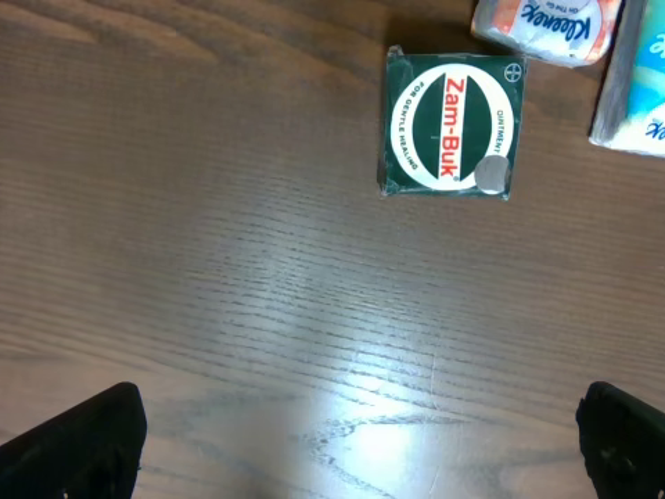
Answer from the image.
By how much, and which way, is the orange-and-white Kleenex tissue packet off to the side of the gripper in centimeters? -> 8.4 to the right
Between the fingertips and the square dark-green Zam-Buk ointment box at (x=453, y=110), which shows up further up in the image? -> the square dark-green Zam-Buk ointment box at (x=453, y=110)
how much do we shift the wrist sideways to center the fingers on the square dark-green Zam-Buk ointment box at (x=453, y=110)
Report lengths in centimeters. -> 4.4 to the right
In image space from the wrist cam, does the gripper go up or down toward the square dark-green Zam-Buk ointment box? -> up
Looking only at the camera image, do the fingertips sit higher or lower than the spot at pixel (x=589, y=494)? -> higher
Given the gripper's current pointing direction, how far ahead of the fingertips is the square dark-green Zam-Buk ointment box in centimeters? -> 13.7
